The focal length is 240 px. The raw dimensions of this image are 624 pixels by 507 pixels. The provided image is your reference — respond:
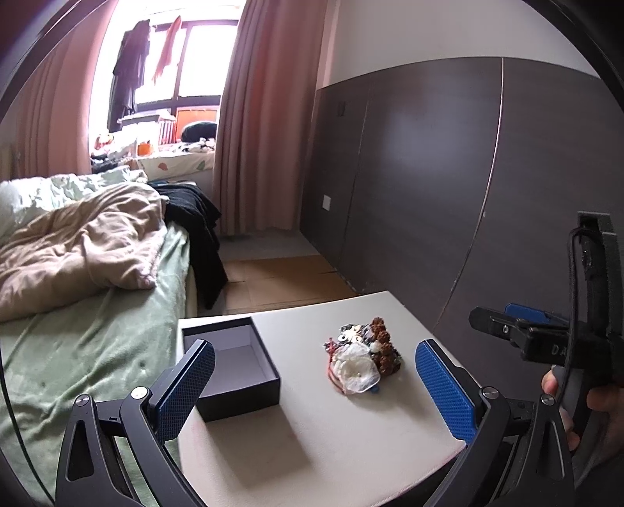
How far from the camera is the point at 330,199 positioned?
4.769ft

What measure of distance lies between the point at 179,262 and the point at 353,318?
1.559 ft

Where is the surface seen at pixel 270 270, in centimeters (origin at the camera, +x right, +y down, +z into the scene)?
(-25.4, -0.3, 140.7)

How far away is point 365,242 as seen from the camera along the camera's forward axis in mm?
1174

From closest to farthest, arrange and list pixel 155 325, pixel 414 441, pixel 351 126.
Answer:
pixel 414 441
pixel 155 325
pixel 351 126

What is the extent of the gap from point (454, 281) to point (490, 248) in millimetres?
178

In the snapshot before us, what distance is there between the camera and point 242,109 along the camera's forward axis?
1245mm

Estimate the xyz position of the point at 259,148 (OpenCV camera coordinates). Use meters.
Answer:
(-0.374, -0.841, 1.460)

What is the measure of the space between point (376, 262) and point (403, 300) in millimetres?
236

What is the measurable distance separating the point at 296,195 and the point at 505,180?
1.458m

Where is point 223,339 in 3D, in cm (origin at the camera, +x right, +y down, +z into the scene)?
(-13.2, 9.8, 32.2)

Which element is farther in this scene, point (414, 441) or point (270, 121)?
point (270, 121)

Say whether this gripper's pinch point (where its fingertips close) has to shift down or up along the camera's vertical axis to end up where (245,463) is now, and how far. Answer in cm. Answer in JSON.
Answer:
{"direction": "down", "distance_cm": 17.5}

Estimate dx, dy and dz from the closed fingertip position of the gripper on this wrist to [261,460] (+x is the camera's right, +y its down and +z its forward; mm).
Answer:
(-58, 173, 70)

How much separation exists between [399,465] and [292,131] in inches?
69.37

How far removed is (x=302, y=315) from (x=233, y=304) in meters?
0.769

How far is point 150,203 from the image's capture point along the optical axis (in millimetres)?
659

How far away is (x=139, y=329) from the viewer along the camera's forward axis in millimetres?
325

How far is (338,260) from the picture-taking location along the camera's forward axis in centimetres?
143.8

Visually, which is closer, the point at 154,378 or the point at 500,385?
the point at 154,378

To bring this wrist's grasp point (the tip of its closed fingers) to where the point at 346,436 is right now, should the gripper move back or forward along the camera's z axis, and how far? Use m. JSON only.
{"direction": "forward", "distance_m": 0.110}

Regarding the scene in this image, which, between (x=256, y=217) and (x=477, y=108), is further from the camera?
(x=256, y=217)

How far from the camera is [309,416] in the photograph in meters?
0.263

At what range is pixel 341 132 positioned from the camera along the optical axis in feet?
4.069

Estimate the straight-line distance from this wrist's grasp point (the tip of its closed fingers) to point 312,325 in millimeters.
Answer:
291

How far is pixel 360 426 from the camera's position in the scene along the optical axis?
254 millimetres

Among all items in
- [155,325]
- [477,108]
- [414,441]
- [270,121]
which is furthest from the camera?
[270,121]
